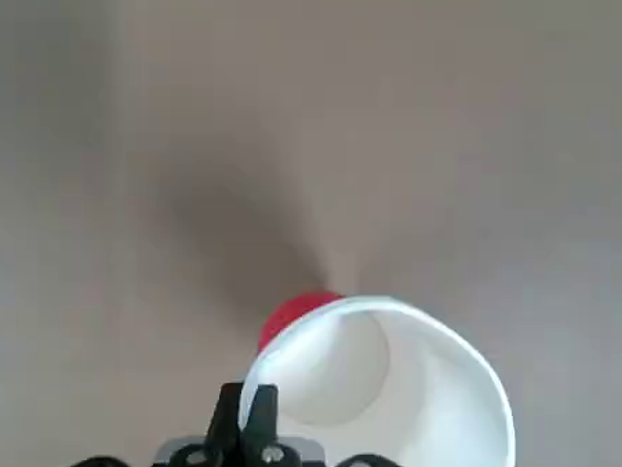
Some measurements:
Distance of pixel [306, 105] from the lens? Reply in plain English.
Pixel [306, 105] appears at a camera distance of 25.9cm.
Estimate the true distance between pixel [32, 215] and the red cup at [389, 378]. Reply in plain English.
The 3D distance between pixel [32, 215] and the red cup at [389, 378] comes to 19.2cm.
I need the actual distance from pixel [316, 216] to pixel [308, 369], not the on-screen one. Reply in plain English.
Pixel [316, 216] and pixel [308, 369] sit about 8.0cm from each other.
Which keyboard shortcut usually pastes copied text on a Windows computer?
Ctrl+V
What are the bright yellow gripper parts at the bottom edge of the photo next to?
The gripper parts at the bottom edge are black, not bright yellow, and they are next to the cup.
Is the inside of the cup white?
Yes, it is white.
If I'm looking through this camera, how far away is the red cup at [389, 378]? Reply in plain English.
The range from the camera to the red cup at [389, 378] is 21.2cm.
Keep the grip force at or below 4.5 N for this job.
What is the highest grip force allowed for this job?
The highest grip force allowed is 4.5 N.
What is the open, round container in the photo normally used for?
It is normally used for holding drinks.
